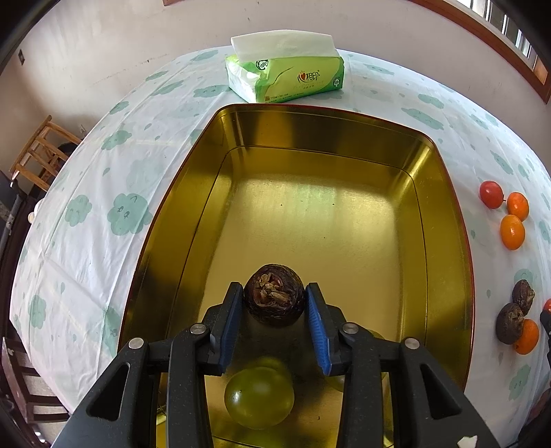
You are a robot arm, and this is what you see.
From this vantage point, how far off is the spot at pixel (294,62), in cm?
18 centimeters
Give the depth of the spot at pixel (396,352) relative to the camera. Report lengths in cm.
6 centimeters
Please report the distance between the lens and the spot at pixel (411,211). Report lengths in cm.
15 centimeters
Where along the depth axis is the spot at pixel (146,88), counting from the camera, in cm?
31 centimeters
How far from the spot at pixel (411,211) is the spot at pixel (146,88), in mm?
509 millimeters
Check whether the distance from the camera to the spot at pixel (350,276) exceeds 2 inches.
yes
